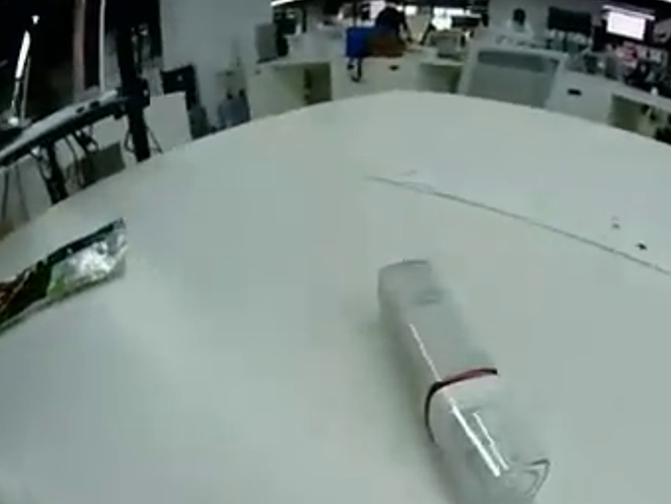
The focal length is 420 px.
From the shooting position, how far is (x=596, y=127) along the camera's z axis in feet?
2.20

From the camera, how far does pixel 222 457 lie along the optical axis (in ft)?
0.49

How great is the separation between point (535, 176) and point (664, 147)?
1.495 ft

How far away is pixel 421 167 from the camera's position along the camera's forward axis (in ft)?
1.42

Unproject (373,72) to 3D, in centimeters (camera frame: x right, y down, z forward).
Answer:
(19.8, -120.8, 259.7)

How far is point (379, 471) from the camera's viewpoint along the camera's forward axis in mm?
135

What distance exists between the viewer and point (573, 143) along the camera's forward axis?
0.54 m

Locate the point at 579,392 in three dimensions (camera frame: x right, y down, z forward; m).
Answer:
(0.106, 0.059, 0.152)

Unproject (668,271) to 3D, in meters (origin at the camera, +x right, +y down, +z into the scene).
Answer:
(0.234, 0.003, 0.229)

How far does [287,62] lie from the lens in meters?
3.25

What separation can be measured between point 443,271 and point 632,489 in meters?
0.17

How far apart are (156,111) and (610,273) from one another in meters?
1.96

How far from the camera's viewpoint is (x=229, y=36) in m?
3.82

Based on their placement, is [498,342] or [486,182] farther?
[486,182]

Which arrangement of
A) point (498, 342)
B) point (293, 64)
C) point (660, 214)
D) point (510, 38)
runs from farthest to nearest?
point (510, 38) → point (293, 64) → point (660, 214) → point (498, 342)

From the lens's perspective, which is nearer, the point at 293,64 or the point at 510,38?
the point at 293,64

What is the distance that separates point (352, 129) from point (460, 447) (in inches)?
22.18

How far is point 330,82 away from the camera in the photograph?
3157mm

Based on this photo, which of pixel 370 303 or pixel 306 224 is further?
pixel 306 224

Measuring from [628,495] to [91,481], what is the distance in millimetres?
224

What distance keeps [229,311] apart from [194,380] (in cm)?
5.5

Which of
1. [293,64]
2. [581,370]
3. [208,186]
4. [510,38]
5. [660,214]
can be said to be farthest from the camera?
[510,38]

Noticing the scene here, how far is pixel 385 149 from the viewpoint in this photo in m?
0.50
